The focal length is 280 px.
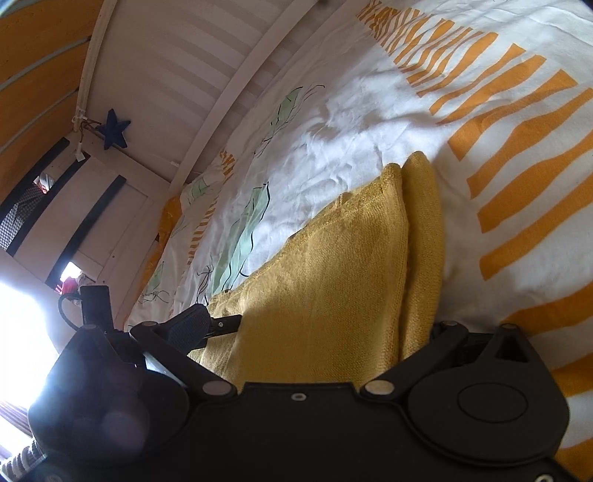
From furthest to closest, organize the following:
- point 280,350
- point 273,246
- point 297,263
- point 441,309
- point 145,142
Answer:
point 145,142 → point 273,246 → point 297,263 → point 280,350 → point 441,309

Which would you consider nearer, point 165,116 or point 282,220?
point 282,220

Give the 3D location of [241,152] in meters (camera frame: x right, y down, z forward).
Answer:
(-0.243, -0.375, 1.091)

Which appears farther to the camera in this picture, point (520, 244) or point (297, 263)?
point (297, 263)

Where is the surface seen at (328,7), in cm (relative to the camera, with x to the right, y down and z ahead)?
(10.1, -83.3, 71.4)

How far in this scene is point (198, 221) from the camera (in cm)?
100.4

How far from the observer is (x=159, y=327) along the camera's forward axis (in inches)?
3.62

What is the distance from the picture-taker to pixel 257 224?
39.3cm

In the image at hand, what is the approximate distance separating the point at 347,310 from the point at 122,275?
50.65 inches

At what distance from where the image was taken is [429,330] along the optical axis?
0.316 feet

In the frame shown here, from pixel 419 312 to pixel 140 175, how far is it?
163.5cm

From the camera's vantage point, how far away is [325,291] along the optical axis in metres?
0.163

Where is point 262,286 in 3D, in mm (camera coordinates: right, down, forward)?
(-34, 40, 245)

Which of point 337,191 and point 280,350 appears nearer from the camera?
point 280,350

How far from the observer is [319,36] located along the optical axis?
76.3cm

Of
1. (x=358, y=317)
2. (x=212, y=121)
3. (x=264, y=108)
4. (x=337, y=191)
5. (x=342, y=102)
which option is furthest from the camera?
(x=212, y=121)

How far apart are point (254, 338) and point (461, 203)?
0.173 m

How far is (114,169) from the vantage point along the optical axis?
125.7cm

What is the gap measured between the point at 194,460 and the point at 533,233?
124 millimetres

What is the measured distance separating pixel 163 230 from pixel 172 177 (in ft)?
1.155

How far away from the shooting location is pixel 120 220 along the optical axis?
1.212 m

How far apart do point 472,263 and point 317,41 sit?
0.977 meters

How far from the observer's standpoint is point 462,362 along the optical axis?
0.244 feet
